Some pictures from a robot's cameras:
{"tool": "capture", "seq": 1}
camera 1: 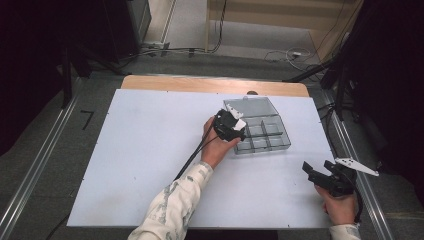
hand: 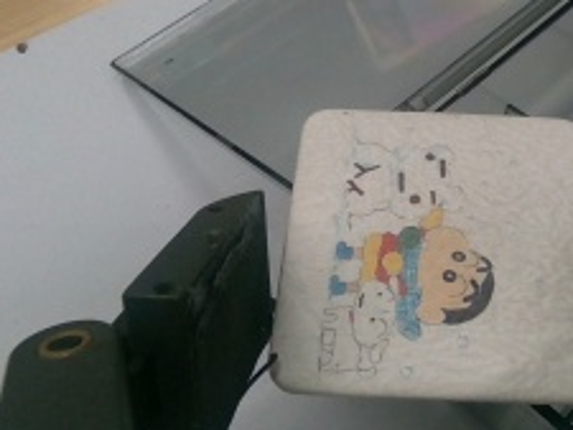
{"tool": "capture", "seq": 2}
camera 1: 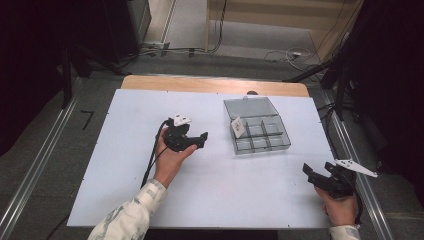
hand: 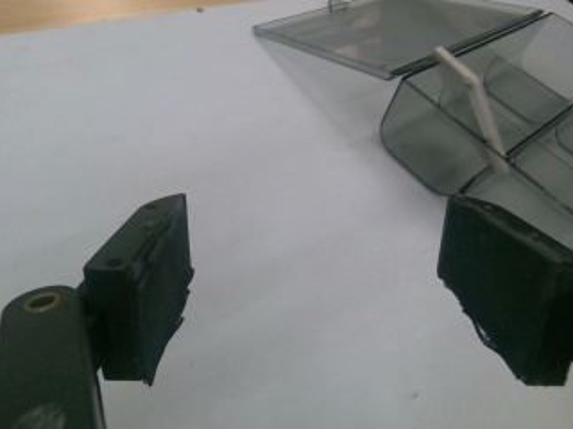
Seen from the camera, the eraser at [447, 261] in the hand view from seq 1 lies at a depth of 84 millimetres.
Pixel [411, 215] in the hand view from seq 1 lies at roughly 90 millimetres from the camera.
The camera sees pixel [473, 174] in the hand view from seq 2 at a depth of 197 millimetres.
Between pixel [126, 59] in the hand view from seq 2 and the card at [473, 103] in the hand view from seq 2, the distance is 201 millimetres.
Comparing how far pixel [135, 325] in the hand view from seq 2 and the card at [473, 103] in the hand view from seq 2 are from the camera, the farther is the card at [473, 103] in the hand view from seq 2.
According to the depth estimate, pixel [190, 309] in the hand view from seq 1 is 66 millimetres from the camera.
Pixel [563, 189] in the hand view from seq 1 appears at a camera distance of 86 millimetres.
